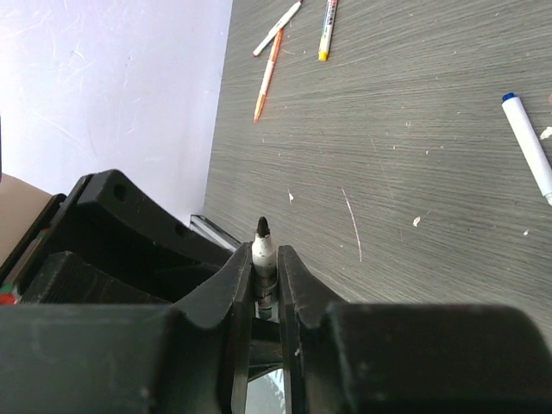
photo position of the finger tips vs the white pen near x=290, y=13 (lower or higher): lower
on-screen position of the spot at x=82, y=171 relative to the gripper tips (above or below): above
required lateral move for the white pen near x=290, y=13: right
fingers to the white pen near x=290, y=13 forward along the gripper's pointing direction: 42 centimeters
